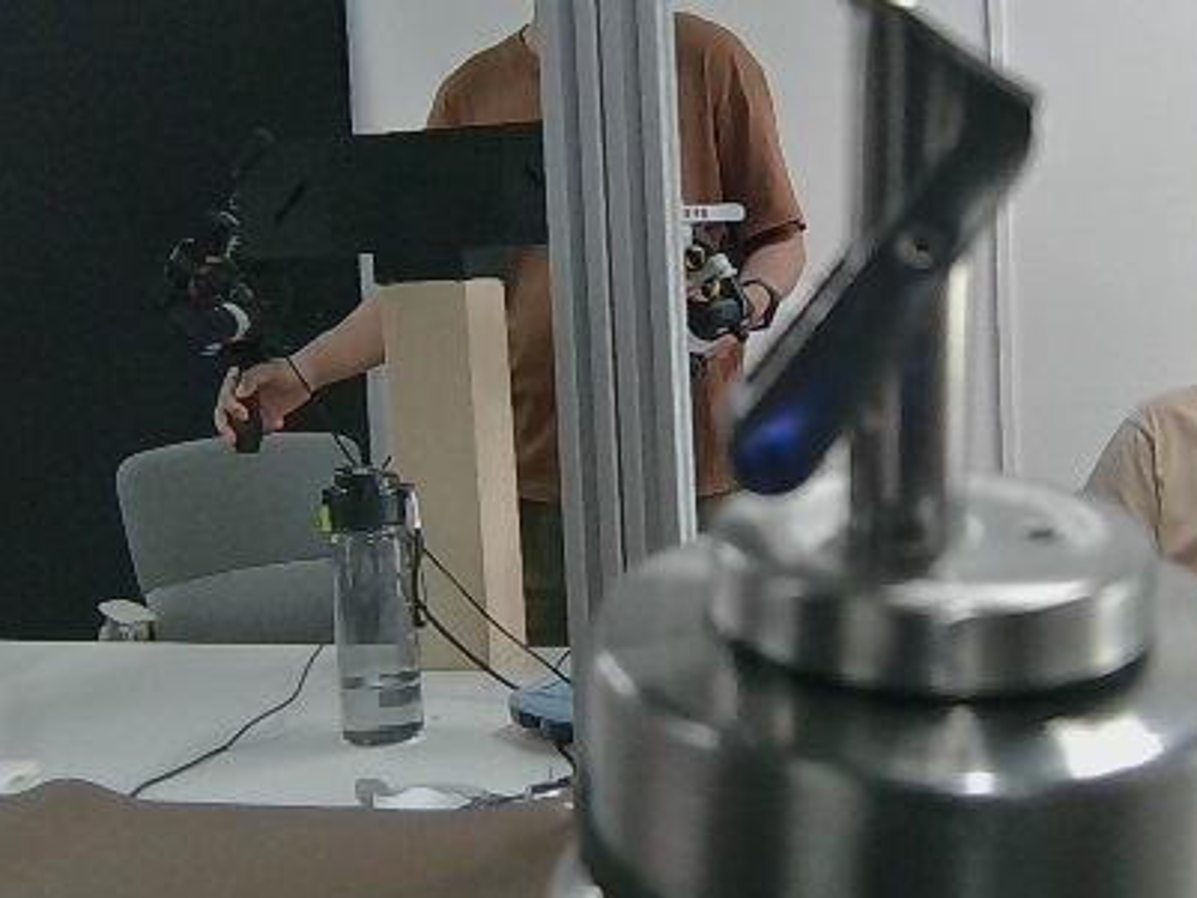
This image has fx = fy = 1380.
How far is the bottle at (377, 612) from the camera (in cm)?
118.9
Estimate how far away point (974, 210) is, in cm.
22.9
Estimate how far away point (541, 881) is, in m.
0.650
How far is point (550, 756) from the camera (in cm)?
113.2
